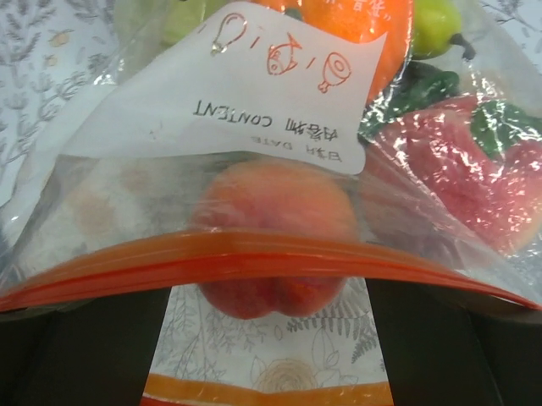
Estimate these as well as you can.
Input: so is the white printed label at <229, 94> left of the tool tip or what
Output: Yes.
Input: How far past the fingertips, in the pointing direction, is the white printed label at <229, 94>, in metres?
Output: 0.014 metres.
